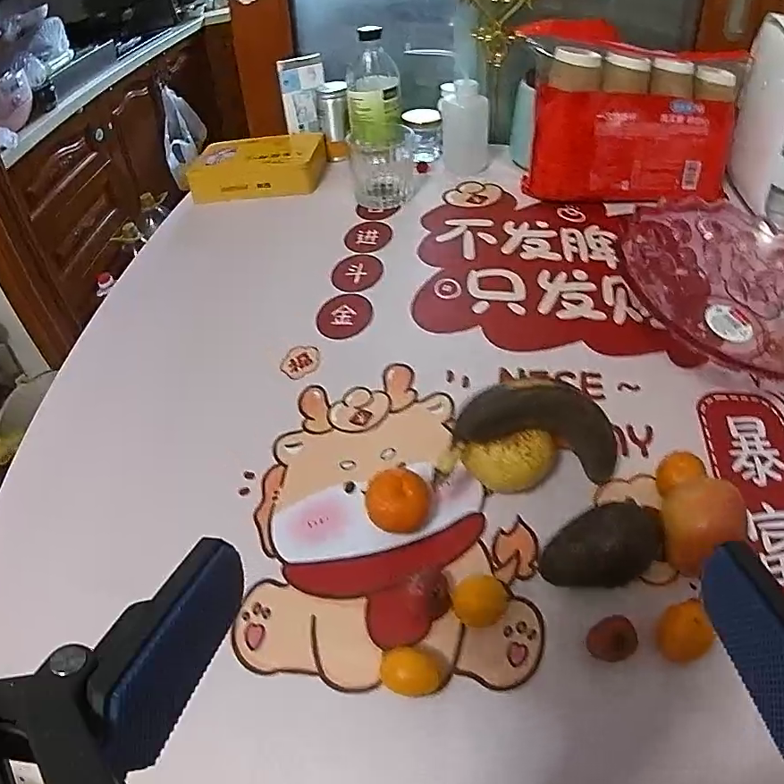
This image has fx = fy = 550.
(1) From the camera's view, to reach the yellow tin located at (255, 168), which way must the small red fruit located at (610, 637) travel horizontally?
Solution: Left.
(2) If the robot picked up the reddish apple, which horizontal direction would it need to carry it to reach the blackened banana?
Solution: Left.
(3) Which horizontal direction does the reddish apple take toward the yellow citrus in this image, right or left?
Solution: Left.
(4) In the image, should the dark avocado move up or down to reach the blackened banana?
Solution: Up.
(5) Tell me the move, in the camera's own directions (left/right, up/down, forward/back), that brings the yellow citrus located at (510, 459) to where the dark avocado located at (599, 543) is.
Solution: Right by 53 mm, down by 49 mm, back by 35 mm.
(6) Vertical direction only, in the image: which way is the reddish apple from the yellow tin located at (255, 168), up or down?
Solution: Down.
